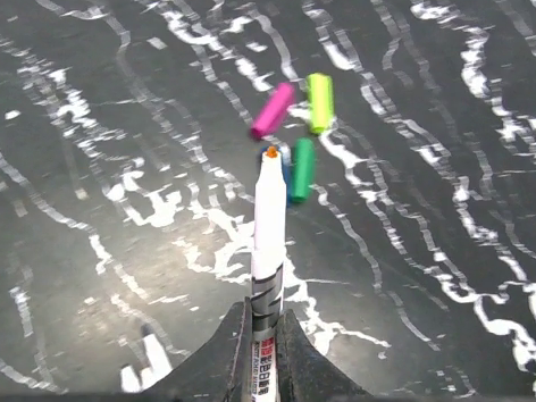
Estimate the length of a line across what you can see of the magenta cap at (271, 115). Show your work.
Real size ≈ 4.7 cm
Edge pixels: (254, 140), (293, 85)
Size in the image = √((293 - 254)² + (140 - 85)²) = 67 px
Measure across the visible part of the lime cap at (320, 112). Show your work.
Real size ≈ 4.4 cm
Edge pixels: (320, 73), (320, 134)
Size in the image = 134 - 73 = 61 px
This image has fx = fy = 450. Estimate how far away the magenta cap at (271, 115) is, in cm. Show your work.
Depth = focal length · real size / size in the image = 450 · 4.7 / 67 = 31.6 cm
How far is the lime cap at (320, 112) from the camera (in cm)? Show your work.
Depth = focal length · real size / size in the image = 450 · 4.4 / 61 = 32.5 cm
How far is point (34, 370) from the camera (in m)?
0.233
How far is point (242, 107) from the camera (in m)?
0.301
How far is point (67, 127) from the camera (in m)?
0.264
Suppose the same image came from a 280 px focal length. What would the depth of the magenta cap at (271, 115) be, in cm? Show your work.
Depth = focal length · real size / size in the image = 280 · 4.7 / 67 = 19.6 cm
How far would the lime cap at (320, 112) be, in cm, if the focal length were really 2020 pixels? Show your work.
Depth = focal length · real size / size in the image = 2020 · 4.4 / 61 = 145.7 cm
